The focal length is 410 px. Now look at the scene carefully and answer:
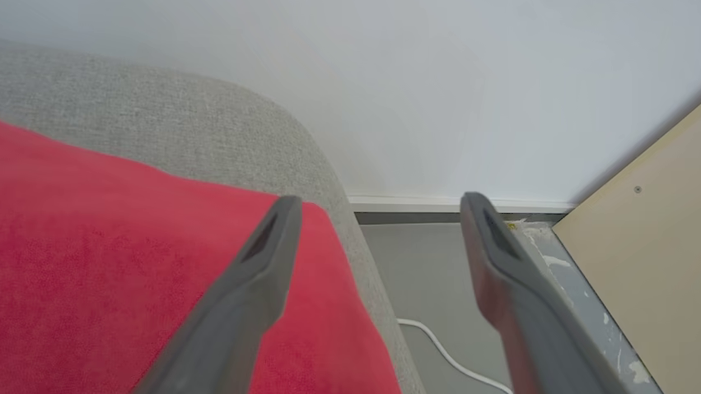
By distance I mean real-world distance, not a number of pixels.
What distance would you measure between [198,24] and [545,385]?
0.368m

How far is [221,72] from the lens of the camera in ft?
1.252

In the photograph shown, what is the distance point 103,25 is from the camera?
0.329 metres

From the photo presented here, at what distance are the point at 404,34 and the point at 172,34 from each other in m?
0.208

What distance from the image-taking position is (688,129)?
64.4 centimetres

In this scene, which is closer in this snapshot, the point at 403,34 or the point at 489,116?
the point at 403,34

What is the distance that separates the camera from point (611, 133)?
624mm

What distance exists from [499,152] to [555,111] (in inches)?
3.78

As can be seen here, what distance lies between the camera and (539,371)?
0.203 ft

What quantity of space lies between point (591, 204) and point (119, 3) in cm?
84.4

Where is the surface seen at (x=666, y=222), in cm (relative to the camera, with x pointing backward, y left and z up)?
(-66.8, -57.6, -4.6)

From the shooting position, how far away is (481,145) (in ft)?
1.825

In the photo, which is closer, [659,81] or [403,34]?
[403,34]

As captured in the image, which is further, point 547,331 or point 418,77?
point 418,77

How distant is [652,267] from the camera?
677 millimetres

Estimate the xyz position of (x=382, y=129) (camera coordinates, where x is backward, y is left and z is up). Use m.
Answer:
(-0.485, -0.040, 0.083)

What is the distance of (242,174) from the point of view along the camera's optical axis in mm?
247

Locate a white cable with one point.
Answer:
[455, 363]
